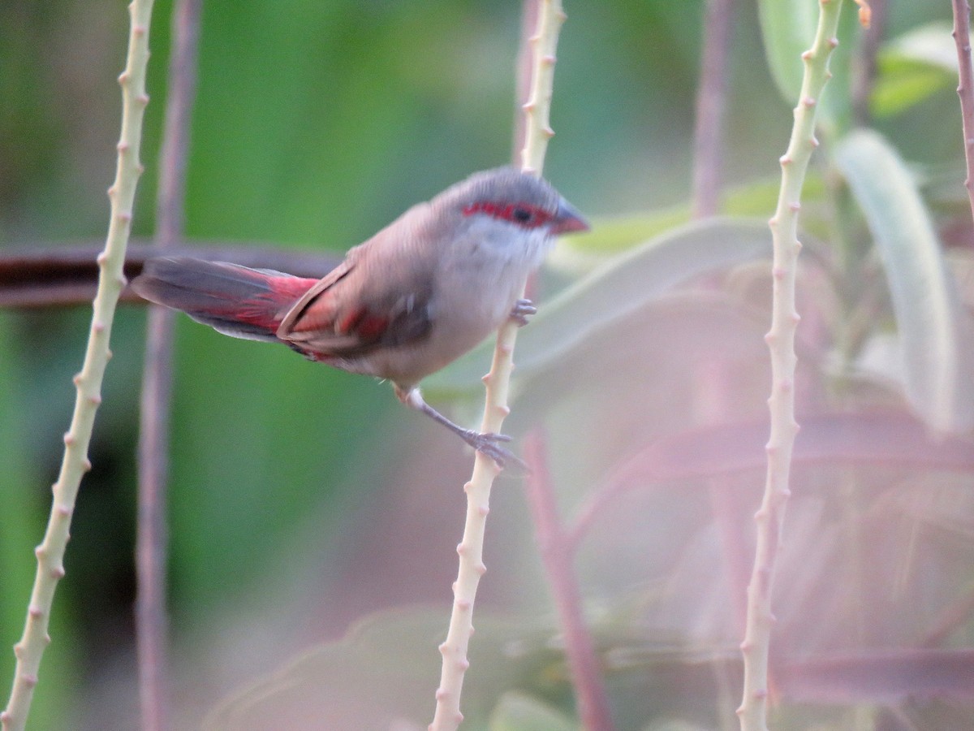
If I'm looking through this camera, how far away is the bird located at x=393, y=287?
0.323 meters
Less than 0.2 meters between the lens and pixel x=416, y=361?
no
Estimate depth: pixel x=440, y=355.
0.321 meters
What is the Euclidean distance between the bird located at x=393, y=287 and pixel x=416, y=361?
0.017 meters
What's the camera depth reading for pixel x=21, y=284?
0.298 meters
How far off is pixel x=440, y=355 from pixel x=21, y=284?
0.087 meters
Give me the depth of pixel x=967, y=265.
0.379 meters
